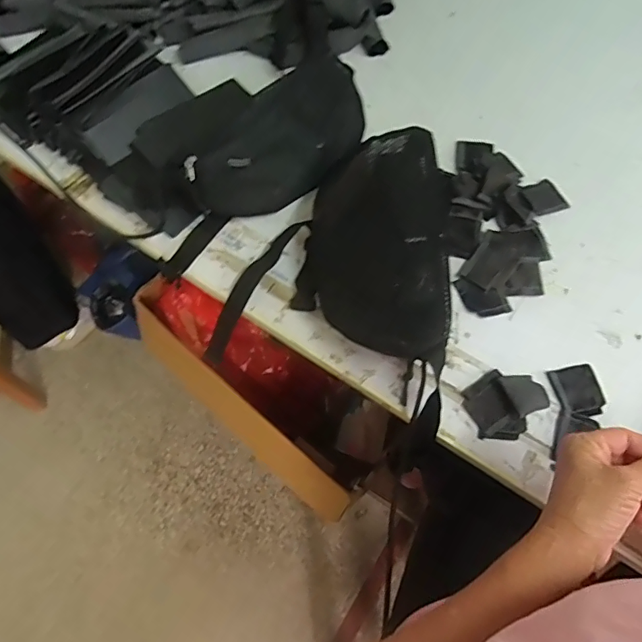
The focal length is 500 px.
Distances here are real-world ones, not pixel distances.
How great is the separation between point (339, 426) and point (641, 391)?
0.57 metres

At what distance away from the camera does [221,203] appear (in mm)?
572

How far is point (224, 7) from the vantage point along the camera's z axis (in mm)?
723

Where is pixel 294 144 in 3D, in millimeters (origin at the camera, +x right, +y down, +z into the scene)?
(-32, -210, 595)

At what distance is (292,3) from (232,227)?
348 millimetres

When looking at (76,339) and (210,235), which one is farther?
(76,339)

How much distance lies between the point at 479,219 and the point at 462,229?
25 mm

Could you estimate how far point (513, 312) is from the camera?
555 millimetres

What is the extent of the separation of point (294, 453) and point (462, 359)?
0.39 metres

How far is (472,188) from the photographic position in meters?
0.60

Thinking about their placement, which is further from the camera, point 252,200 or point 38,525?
point 38,525

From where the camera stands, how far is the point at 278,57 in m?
0.71

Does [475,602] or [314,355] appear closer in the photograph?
[475,602]

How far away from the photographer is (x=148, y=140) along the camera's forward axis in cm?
60.3

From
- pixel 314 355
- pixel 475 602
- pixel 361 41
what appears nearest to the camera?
pixel 475 602

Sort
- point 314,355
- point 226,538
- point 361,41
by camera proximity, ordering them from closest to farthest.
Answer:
point 314,355
point 361,41
point 226,538

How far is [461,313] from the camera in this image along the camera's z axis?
0.55 metres

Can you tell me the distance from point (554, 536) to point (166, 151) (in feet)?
1.79

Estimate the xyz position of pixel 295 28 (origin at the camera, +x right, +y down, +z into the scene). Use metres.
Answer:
(-0.036, -0.417, 0.712)

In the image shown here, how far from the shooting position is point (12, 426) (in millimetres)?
1258

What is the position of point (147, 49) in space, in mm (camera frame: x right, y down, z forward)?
(-218, -341, 629)

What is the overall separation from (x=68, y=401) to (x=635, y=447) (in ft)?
4.13

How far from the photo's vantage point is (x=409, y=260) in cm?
52.3
